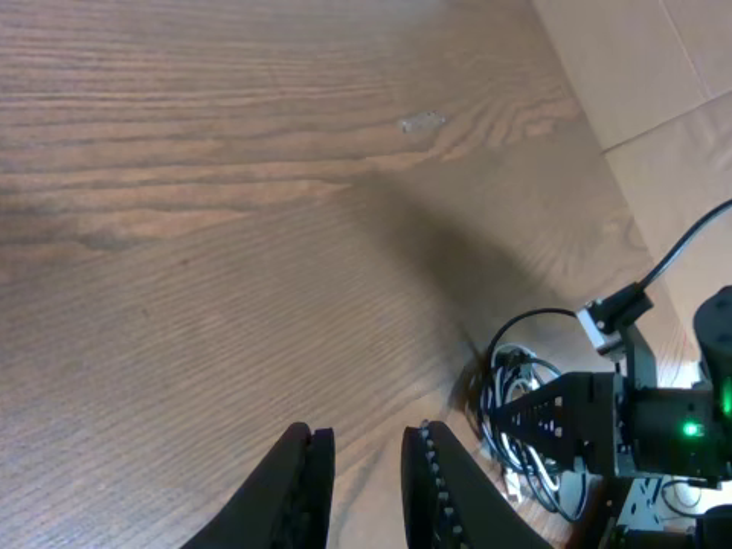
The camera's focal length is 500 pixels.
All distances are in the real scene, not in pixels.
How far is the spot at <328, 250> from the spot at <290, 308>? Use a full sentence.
The 3D distance between the spot at <328, 250> and the spot at <290, 308> comes to 5.9 cm.
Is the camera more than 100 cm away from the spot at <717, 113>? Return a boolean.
false
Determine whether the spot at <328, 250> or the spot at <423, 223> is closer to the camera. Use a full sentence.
Of the two, the spot at <328, 250> and the spot at <423, 223>, the one nearest the camera is the spot at <328, 250>.
